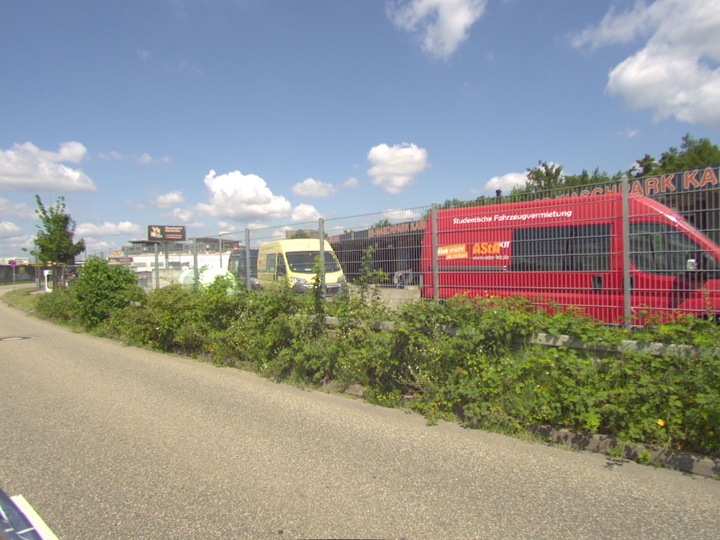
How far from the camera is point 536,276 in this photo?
7008mm

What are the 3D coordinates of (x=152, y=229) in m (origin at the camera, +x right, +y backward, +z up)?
(-16.93, -36.03, 3.19)

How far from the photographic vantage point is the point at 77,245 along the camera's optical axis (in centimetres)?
3243

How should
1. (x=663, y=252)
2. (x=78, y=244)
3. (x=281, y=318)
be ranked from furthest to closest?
(x=78, y=244), (x=281, y=318), (x=663, y=252)

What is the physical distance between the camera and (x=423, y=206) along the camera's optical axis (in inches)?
278

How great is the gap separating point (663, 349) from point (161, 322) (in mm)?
7878

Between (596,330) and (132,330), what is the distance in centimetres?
908

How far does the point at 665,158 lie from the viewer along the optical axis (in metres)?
39.5

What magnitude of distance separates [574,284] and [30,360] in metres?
9.45

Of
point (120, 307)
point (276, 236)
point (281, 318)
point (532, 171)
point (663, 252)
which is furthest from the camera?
point (532, 171)

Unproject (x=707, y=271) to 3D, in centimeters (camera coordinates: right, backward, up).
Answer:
(404, -537, -1)

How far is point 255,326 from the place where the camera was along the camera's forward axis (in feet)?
22.7

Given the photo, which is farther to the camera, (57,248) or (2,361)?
(57,248)

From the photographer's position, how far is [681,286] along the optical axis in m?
5.81

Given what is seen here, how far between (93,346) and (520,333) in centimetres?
939

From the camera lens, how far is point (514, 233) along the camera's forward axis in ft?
19.4

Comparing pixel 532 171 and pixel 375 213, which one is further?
pixel 532 171

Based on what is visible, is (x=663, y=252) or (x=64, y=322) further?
(x=64, y=322)

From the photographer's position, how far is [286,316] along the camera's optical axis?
6723mm

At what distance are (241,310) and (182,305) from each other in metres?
1.61

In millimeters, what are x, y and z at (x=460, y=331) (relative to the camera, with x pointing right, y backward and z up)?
(1130, -5125, -679)

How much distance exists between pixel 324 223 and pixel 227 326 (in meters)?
2.52

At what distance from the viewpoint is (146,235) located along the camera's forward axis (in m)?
36.0
